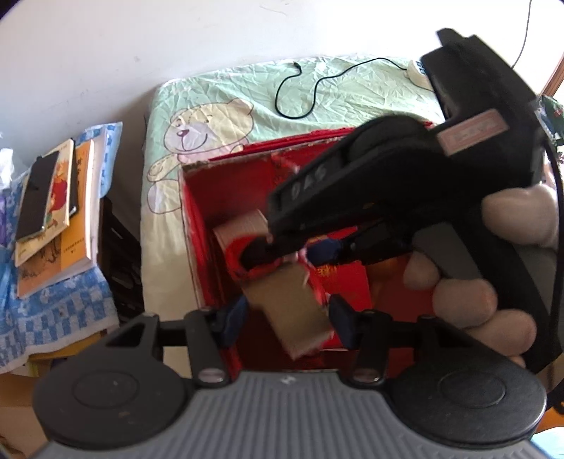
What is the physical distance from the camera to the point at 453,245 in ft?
0.336

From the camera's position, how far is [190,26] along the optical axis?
0.358 metres

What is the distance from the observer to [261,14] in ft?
1.254

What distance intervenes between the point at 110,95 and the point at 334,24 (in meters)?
0.513

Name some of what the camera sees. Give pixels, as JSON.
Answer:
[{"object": "black cable", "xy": [315, 90]}, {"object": "brown card", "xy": [293, 311]}]

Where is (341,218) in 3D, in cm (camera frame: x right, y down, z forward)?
(2.3, -0.7, 11.7)

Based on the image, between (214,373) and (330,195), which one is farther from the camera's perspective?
(330,195)

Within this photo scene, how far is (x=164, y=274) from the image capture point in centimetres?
26.9

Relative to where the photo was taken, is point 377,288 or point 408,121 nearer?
point 408,121

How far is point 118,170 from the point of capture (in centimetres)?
58.8

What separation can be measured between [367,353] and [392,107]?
19.20 inches

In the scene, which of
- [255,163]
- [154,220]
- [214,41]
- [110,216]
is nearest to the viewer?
[255,163]

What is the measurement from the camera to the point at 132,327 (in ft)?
0.263

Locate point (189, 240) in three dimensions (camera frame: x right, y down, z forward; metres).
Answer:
(-0.060, 0.003, 0.147)

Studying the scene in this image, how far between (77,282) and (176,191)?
7.37 inches

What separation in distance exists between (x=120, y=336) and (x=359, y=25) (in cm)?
67.6

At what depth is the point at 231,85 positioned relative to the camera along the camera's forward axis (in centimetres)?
43.3

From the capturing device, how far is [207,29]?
0.378 m
